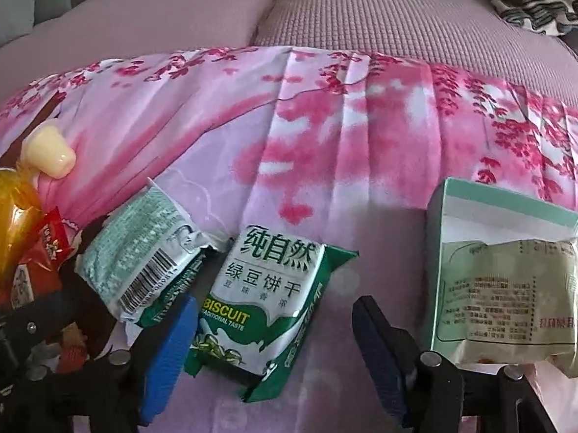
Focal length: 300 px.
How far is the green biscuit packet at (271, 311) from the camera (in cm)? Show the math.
Actual span ≈ 4.3 cm
Edges: (214, 281), (307, 330)
Apparent span = sqrt((307 - 214)^2 + (330 - 281)^2) = 105 px
Distance from the camera = focal length * actual span / apparent span = 300 * 4.3 / 105 = 12.3 cm
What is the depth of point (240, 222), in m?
0.160
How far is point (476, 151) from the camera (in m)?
0.167
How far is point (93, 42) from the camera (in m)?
0.364
